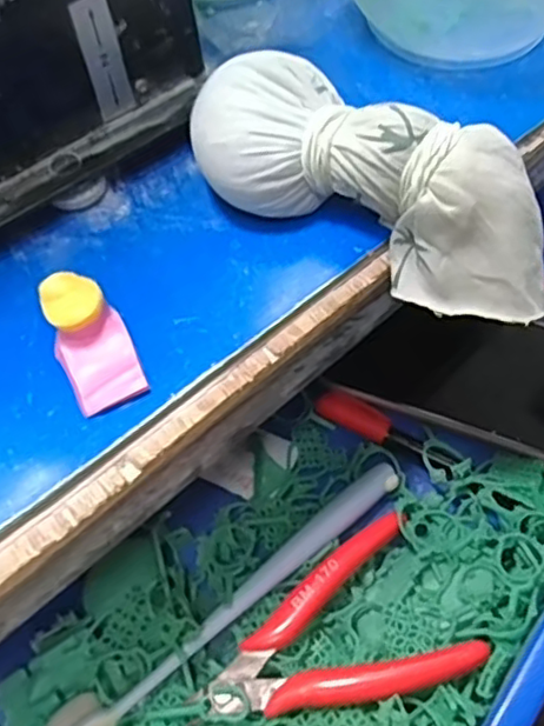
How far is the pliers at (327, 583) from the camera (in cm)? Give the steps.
Edges: (207, 697), (490, 647)
Actual size across the view ~ 12.2 cm
Size in the image = sqrt((490 - 207)**2 + (697 - 647)**2) = 287 px
Focal length ~ 720 px
Depth = focal length * actual size / size in the image = 720 * 12.2 / 287 = 30.6 cm
